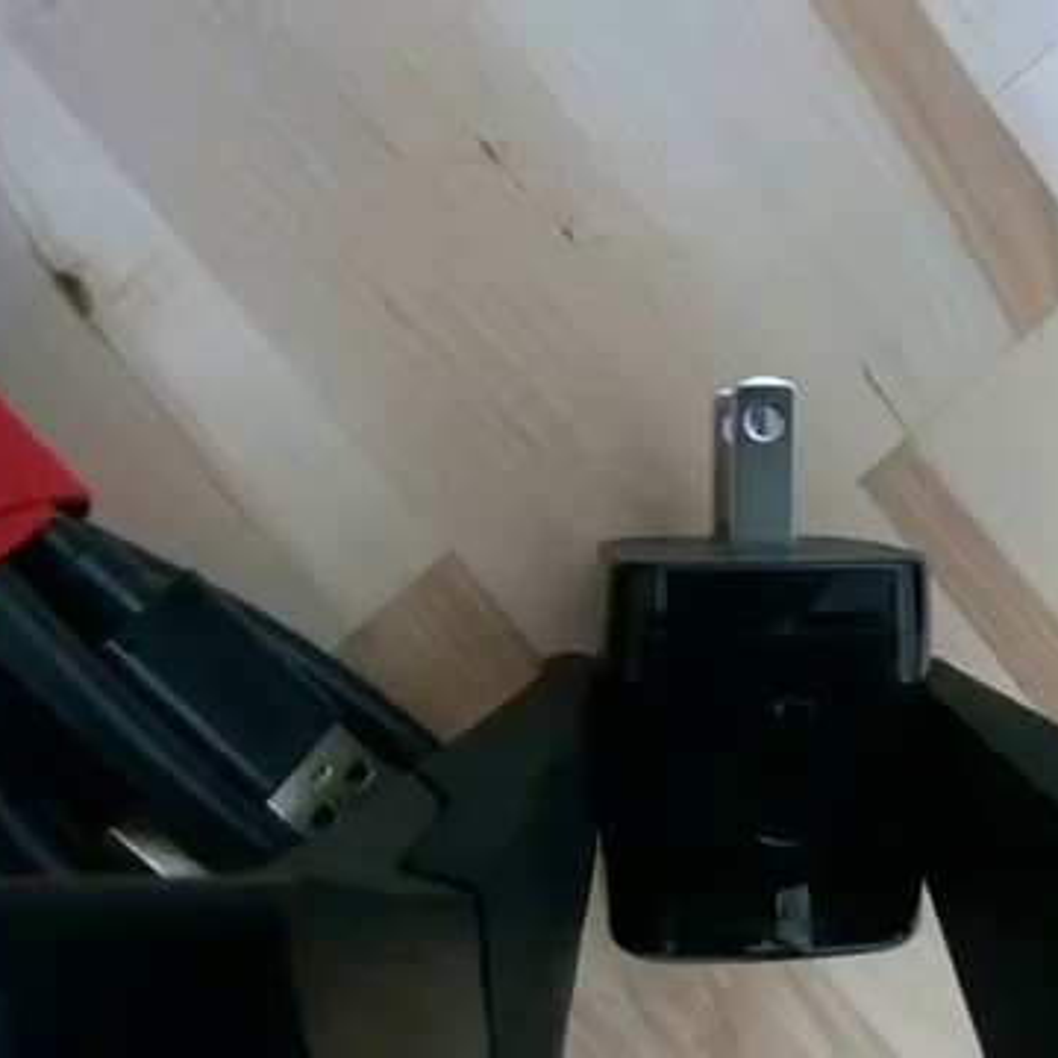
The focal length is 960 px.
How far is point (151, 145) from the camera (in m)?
0.106
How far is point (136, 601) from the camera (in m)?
0.089
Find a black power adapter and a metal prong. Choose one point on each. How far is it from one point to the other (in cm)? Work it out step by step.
Black power adapter: at (762, 777), depth ≈ 8.7 cm
Metal prong: at (756, 454), depth ≈ 9.6 cm
Difference in the image plane ≈ 3.0 cm
Depth difference = 9.6 - 8.7 = 0.9 cm
Distance = sqrt(difference in the image plane^2 + depth difference^2) = sqrt(3.0^2 + 0.9^2) = 3.1 cm
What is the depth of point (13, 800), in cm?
8.4
